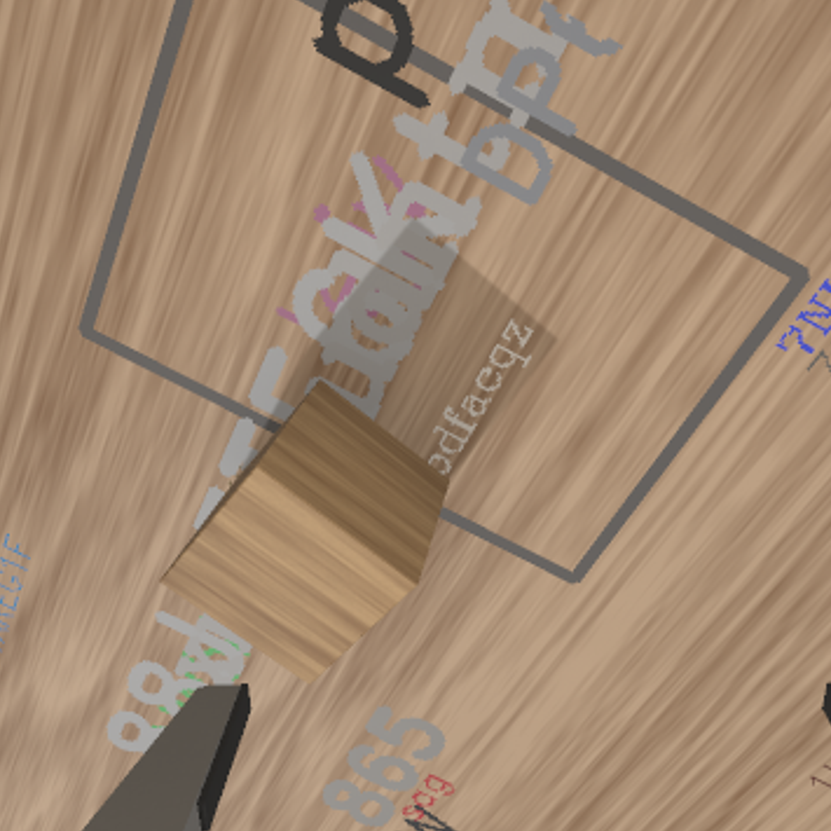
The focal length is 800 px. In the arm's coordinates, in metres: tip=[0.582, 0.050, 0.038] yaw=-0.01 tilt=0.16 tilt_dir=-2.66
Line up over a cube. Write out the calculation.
Cube: pixel (314, 537)
Where the gripper would land: (563, 398)
Offset right in the picture ~ -0.053 m
Offset up in the picture ~ -0.017 m
Picture right, in the arm's axes = (cos(yaw), sin(yaw)) = (cos(-0.01), sin(-0.01)) = (1.000, -0.010)
Picture up, in the arm's axes = (-sin(yaw), cos(yaw)) = (0.010, 1.000)
Move = offset right * picture right + offset up * picture up = -0.053 * (1.000, -0.010) + (-0.017) * (0.010, 1.000) = (-0.053, -0.016) m
New position = tip + move = (0.582, 0.050) + (-0.053, -0.016) = (0.529, 0.034) m
Length of the move = sqrt((-0.053)**2 + (-0.016)**2) = 0.055 m
Lined up to begin with (within 0.02 m)? 0.055 >= 0.02, so no
